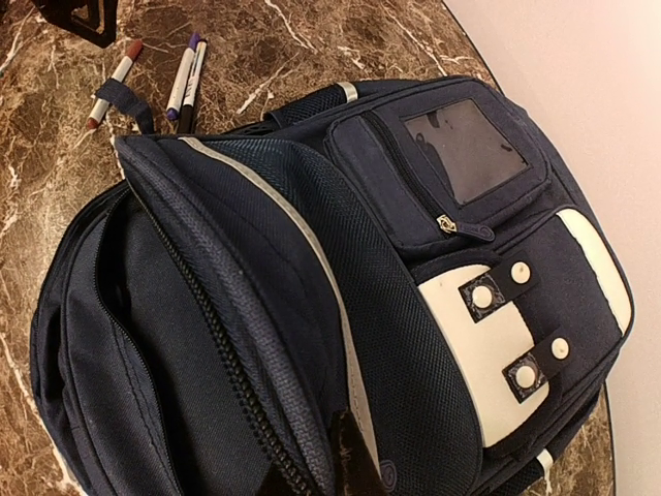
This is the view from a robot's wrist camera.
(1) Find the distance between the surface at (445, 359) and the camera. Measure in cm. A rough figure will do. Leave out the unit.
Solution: 17
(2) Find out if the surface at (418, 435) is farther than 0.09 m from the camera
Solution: Yes.
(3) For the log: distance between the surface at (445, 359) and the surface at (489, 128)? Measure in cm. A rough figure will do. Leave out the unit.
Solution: 19
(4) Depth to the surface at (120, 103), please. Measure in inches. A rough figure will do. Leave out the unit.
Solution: 11
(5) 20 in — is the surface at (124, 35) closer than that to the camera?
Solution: Yes.
